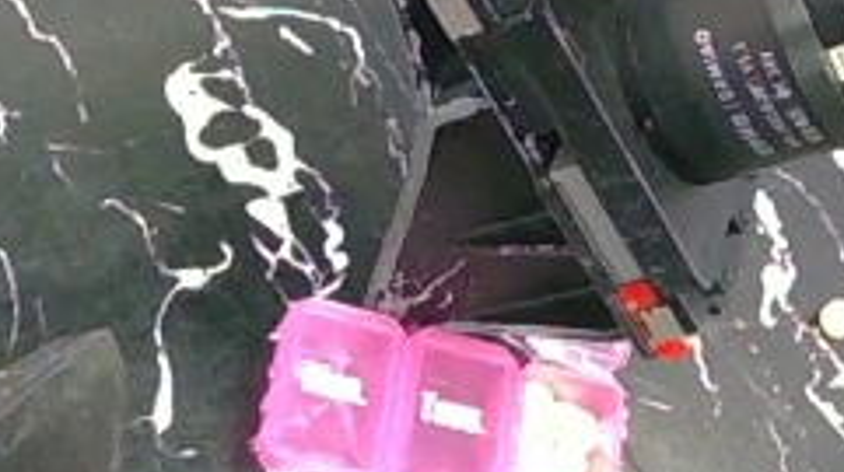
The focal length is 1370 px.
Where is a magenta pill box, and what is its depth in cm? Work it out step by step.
Location: (436, 417)
Endpoints: (267, 381), (619, 457)
Size in pixels = sqrt((619 - 267)^2 + (457 - 381)^2) = 360 px
Actual size ≈ 8.6 cm
Distance = focal length * actual size / size in pixels = 1370 * 8.6 / 360 = 32.7 cm
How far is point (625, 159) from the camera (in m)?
0.246
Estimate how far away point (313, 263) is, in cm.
34.3
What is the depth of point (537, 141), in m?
0.256
